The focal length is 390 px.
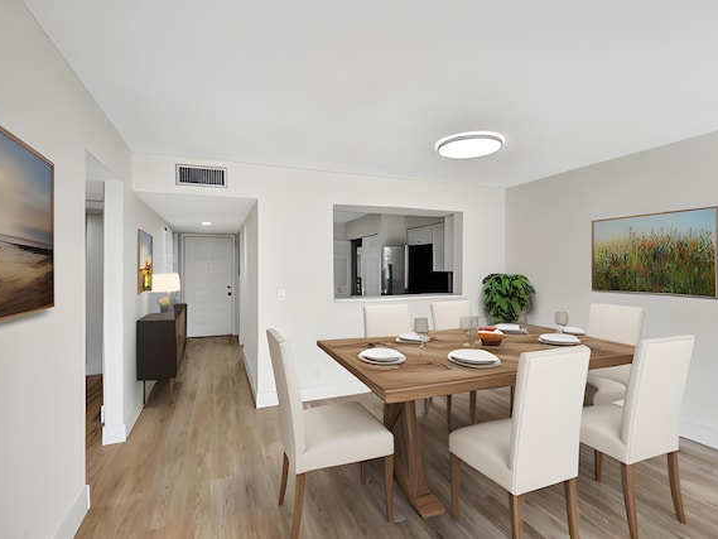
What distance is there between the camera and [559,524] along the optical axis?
1991 mm

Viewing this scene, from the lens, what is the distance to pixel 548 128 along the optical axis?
2.79 metres

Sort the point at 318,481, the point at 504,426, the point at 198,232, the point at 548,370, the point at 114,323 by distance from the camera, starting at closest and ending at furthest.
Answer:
the point at 548,370, the point at 504,426, the point at 318,481, the point at 114,323, the point at 198,232

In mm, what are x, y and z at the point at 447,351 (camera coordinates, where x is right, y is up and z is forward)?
(556, -515, 2432)

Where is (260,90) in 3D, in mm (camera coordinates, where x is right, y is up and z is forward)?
(-555, 1013, 2212)

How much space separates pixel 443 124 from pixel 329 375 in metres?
2.71

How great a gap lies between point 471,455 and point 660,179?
9.65ft

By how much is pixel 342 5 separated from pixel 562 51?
1.05m

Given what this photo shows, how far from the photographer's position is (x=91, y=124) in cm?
230

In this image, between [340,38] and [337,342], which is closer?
[340,38]

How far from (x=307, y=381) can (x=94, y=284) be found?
2.86 m

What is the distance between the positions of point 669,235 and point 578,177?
1061 mm

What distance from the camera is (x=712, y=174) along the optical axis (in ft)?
9.56

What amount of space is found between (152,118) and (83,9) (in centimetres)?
114

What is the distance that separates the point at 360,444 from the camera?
6.50 feet

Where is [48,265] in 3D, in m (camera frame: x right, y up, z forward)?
(-1.32, 0.02, 1.68)

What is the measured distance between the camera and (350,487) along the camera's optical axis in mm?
2398

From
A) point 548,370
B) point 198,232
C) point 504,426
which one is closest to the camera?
point 548,370

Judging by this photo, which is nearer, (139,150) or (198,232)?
(139,150)

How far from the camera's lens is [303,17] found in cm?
157

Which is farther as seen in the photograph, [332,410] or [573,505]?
[332,410]

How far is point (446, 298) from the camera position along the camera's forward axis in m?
4.68

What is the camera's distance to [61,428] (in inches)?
73.5
